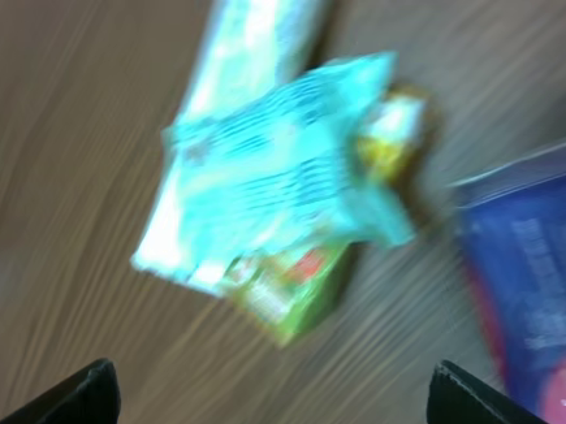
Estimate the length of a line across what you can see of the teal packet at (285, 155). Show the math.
Real size ≈ 7.0 cm
Endpoints: (278, 88), (295, 245)
Size in the image = √((295 - 278)² + (245 - 88)²) = 158 px
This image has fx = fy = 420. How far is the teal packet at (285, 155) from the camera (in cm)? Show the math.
Distance from the camera = focal length × real size / size in the image = 420 × 7.0 / 158 = 18.6 cm
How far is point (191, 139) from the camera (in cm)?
22.5
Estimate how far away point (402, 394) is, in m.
0.242
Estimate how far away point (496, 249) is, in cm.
16.6
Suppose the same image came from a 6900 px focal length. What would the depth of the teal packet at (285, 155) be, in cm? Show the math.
Distance from the camera = focal length × real size / size in the image = 6900 × 7.0 / 158 = 305.7 cm
